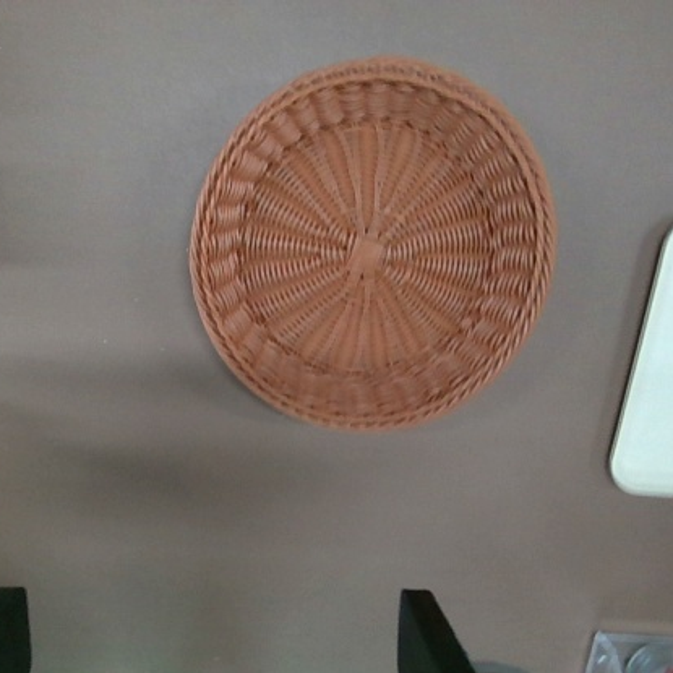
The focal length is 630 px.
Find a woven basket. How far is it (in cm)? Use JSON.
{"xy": [375, 227], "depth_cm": 54.0}
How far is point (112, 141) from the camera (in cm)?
53.1
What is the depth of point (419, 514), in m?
0.627
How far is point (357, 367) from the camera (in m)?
0.572
